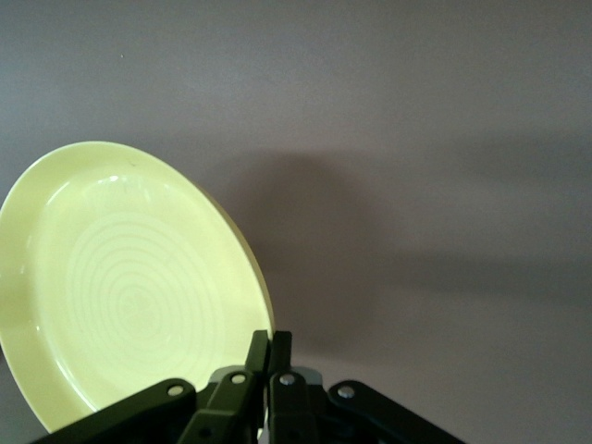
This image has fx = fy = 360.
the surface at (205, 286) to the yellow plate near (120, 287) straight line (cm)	6.5
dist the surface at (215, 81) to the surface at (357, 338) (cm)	25.4
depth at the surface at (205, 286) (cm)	19.5
